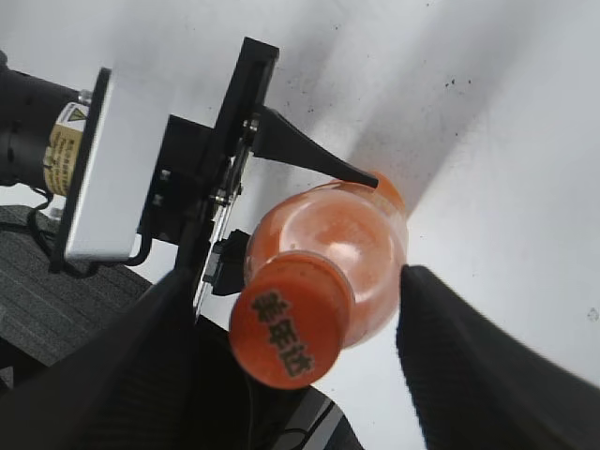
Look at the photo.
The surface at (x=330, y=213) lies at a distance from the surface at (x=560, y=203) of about 23.1 cm.
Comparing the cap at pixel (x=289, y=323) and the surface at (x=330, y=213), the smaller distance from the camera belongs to the cap at pixel (x=289, y=323).
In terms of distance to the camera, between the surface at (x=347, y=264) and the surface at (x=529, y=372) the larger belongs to the surface at (x=347, y=264).
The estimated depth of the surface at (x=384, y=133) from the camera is 34.6 cm.
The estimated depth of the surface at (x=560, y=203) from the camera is 32.1 cm.
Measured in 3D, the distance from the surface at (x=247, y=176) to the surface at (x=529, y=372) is 31.5 cm.
